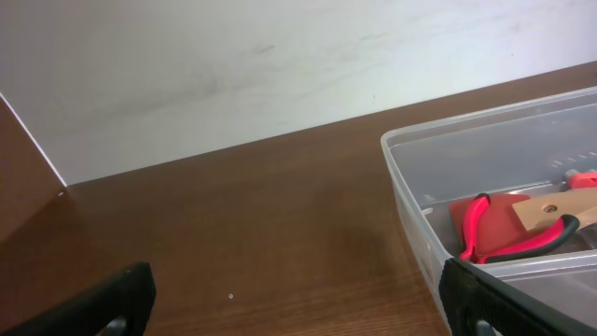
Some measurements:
For the container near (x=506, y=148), what's the left/right correction for the gripper? No need to be exact.
218 millimetres right

How far across, left or right, is the pliers from the jaws? No need to be exact.
196 millimetres right

If we only count the gripper's forward direction, how far is the container from the fingertips? No need to be exact.
223 millimetres

Work out how far the pliers is from the camera's viewpoint. No need to be exact.
235 millimetres

